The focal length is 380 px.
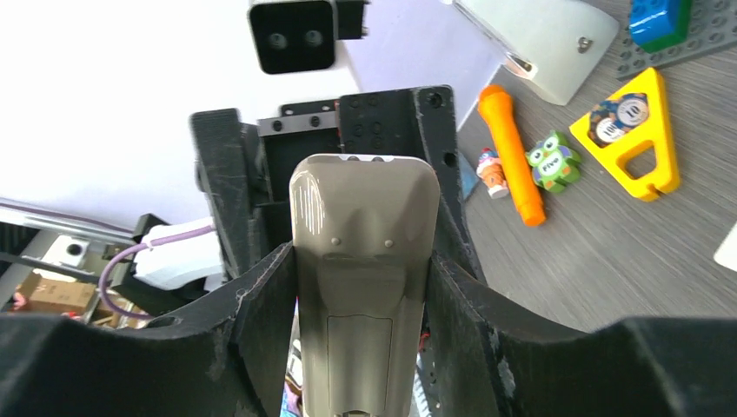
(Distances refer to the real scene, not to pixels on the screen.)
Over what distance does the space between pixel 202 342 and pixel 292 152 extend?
0.155 metres

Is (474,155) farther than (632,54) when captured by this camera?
Yes

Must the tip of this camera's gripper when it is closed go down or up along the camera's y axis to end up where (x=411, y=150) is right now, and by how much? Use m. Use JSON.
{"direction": "up", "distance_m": 0.049}

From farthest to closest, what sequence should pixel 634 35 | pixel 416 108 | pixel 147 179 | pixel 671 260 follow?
1. pixel 147 179
2. pixel 634 35
3. pixel 671 260
4. pixel 416 108

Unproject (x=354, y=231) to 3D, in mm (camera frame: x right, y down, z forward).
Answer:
(-5, 7, 118)

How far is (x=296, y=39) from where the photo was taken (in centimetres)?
19.1

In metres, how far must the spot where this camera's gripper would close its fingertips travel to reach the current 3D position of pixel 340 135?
0.078

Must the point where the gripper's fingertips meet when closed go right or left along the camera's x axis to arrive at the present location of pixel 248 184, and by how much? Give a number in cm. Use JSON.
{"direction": "left", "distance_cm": 5.4}

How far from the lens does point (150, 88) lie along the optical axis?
2.021ft

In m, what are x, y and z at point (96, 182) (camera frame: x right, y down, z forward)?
(-0.518, -0.053, 0.701)

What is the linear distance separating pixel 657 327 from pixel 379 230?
8.6 cm

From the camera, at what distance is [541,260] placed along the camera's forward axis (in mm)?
444

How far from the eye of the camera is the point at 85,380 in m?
0.041

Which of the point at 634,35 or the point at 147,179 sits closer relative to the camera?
the point at 634,35

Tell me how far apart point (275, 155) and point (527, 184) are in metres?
0.356

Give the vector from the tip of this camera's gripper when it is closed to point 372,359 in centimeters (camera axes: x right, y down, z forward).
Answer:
(0.4, 3.8, -1.1)

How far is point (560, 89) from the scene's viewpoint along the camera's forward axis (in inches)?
17.95

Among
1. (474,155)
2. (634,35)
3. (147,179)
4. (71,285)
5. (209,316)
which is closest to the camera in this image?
(209,316)

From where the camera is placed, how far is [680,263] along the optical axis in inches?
12.45

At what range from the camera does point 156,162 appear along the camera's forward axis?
0.697 m

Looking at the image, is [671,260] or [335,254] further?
[671,260]

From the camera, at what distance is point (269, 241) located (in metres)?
0.189

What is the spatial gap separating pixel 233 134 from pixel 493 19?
351 millimetres

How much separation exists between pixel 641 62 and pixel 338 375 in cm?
43.5

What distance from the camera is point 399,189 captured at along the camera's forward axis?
117 mm

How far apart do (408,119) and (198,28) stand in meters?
0.525

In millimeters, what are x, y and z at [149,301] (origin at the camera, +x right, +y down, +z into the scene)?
(-252, 105, 424)
